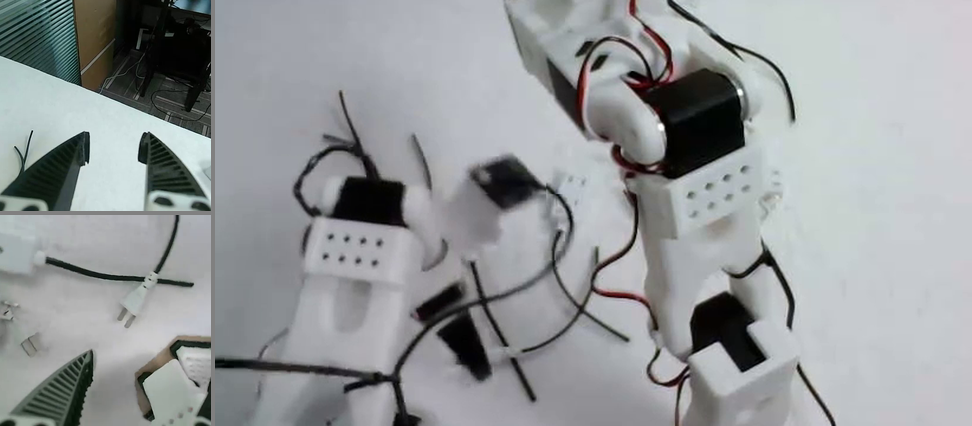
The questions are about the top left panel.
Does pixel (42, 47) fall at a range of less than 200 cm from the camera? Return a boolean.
true
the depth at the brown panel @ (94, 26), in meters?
about 1.244 m
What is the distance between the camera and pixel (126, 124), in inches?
about 18.6 in
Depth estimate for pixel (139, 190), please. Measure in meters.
about 0.383 m
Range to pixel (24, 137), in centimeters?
about 44.7 cm
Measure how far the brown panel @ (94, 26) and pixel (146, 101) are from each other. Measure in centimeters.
about 59.9 cm
